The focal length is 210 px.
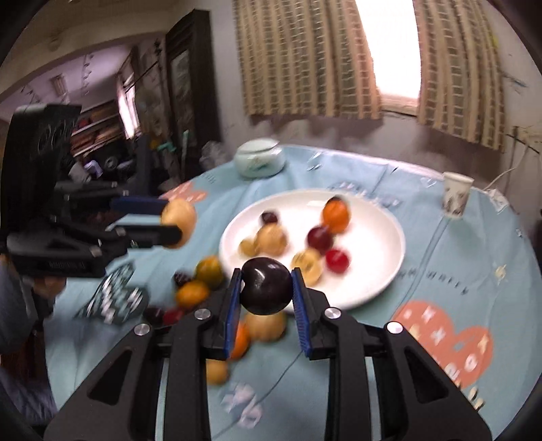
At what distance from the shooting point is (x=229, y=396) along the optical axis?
0.461 ft

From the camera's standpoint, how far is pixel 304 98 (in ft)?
3.12

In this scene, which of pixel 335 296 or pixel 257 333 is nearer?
pixel 257 333

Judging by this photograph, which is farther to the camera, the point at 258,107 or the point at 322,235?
the point at 258,107

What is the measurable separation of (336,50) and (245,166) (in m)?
0.81

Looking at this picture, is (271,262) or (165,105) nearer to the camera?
(271,262)

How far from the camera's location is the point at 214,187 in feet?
1.71

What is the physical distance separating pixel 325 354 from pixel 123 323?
27.1 centimetres

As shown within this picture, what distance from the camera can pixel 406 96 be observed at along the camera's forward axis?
2.334 ft

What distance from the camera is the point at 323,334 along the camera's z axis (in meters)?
0.07

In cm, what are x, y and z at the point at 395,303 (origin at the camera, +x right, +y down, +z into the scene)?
(14.7, 9.5, 19.6)

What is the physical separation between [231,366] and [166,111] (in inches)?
85.02

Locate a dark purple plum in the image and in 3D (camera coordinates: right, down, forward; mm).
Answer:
(266, 287), at (-1, 33, 102)

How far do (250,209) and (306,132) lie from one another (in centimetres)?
100.6

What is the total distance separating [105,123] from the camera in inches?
120.99

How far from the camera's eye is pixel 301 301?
0.291ft

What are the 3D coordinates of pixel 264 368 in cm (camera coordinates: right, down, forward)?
(-0.4, 14.1, 16.4)

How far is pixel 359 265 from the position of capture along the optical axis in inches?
9.84
